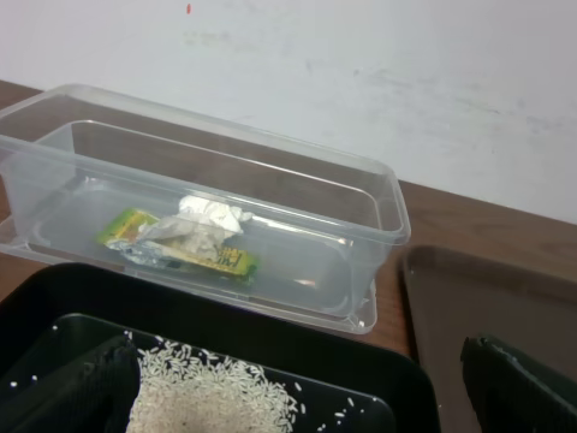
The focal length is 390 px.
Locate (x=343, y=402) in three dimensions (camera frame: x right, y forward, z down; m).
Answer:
(0.038, 0.270, 0.129)

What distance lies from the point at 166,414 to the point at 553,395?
0.229 meters

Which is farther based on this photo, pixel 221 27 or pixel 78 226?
pixel 221 27

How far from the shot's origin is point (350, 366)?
275 millimetres

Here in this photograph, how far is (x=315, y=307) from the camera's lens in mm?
330

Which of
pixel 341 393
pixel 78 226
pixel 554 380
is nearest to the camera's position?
pixel 554 380

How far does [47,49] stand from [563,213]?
83.9 centimetres

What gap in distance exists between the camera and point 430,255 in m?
0.438

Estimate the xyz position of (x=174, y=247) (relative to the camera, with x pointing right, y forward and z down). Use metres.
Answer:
(-0.089, 0.310, 0.024)

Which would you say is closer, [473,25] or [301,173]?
[301,173]

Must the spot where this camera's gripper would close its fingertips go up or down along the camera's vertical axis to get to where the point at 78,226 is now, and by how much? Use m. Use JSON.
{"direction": "up", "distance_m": 0.025}

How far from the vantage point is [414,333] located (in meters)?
0.335

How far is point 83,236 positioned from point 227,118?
13.05 inches

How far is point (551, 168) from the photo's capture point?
0.586 m

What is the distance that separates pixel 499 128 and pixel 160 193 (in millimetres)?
503

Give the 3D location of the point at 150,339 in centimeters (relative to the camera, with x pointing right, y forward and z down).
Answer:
(-9.7, 27.8, 8.7)

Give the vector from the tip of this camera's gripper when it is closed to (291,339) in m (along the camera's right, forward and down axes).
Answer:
(0.001, 0.178, 0.052)

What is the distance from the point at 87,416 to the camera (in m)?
0.080

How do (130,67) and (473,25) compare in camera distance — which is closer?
(473,25)

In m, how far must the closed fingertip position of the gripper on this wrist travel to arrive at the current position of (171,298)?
0.197

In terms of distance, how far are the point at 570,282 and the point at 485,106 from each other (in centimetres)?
26.2

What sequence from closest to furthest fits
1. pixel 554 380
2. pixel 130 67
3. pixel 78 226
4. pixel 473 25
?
pixel 554 380, pixel 78 226, pixel 473 25, pixel 130 67

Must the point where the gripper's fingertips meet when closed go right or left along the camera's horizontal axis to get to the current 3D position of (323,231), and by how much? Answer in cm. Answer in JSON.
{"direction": "right", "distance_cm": 2.4}

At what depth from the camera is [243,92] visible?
0.577 metres

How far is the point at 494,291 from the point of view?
1.382 ft

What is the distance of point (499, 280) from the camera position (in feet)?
1.434

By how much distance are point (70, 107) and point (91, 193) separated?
0.119 metres
